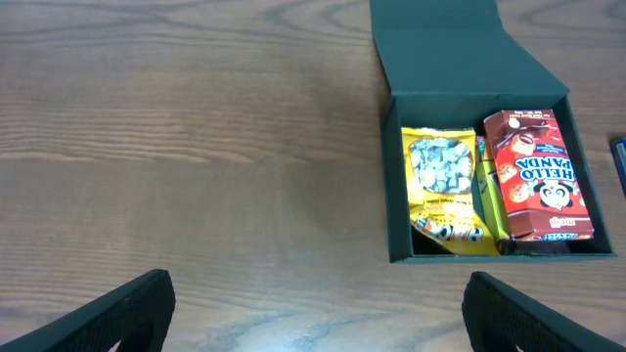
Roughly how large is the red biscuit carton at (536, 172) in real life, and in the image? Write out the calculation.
True span: about 14.5 cm
Endpoints: (520, 110), (554, 240)
Apparent span = sqrt((554 - 520)^2 + (240 - 110)^2) = 134 px
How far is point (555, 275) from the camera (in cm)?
36.8
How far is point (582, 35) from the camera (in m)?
0.48
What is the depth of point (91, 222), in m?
0.40
